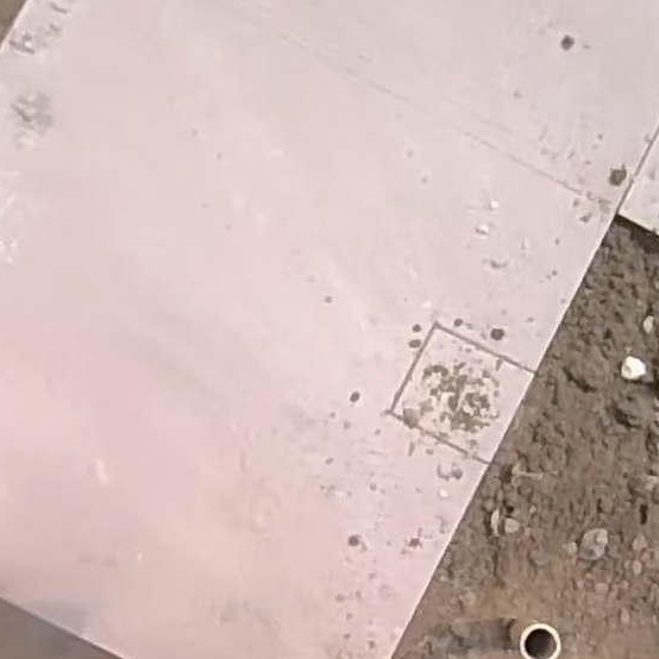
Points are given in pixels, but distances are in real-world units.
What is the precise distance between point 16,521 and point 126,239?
10.94 inches

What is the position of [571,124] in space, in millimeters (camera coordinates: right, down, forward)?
(238, -196, 921)

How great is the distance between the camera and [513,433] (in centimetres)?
88.5

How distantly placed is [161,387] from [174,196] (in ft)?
0.57

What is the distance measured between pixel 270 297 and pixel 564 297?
28.2 centimetres

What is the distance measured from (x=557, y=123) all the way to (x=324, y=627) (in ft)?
1.75

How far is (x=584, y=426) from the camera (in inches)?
35.50

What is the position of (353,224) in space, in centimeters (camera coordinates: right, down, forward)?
(2.7, -9.6, 91.4)

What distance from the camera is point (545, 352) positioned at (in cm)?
89.4

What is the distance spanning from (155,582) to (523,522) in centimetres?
35.1

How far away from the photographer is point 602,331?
906mm

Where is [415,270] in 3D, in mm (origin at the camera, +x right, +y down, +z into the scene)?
(86, -54, 912)

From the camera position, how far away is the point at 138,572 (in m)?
0.87

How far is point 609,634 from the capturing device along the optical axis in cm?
89.1

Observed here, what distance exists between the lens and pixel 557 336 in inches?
35.46

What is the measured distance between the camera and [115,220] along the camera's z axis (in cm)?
91.0

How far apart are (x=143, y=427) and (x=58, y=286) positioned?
15.5 centimetres

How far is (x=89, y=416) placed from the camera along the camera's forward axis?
0.89 metres
